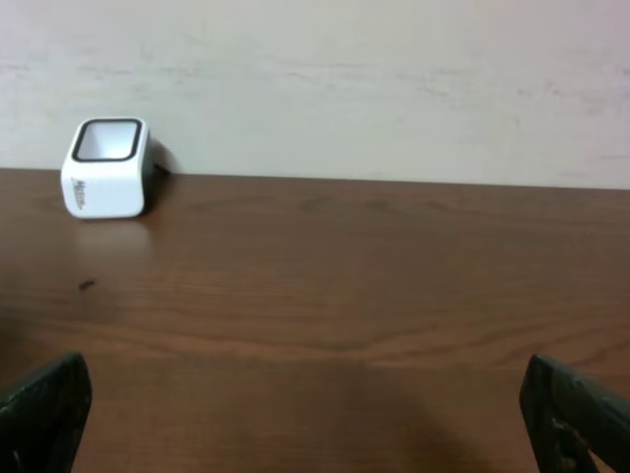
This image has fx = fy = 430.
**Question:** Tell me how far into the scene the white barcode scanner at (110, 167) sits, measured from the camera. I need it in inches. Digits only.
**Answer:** 18.6

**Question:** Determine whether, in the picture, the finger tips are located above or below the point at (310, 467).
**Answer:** above

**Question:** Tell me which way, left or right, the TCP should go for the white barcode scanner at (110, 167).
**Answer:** left

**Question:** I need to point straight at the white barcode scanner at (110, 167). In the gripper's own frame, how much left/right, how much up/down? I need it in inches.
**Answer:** left 8.4 / down 2.2

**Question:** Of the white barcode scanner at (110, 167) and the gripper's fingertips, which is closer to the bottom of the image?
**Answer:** the gripper's fingertips

